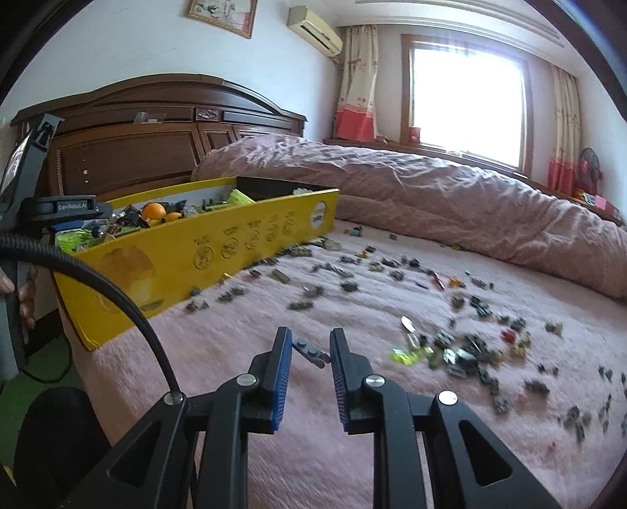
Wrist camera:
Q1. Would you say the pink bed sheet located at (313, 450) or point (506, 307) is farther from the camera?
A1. point (506, 307)

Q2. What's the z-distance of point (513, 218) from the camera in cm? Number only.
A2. 42.1

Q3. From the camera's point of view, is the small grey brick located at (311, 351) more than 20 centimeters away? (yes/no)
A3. no

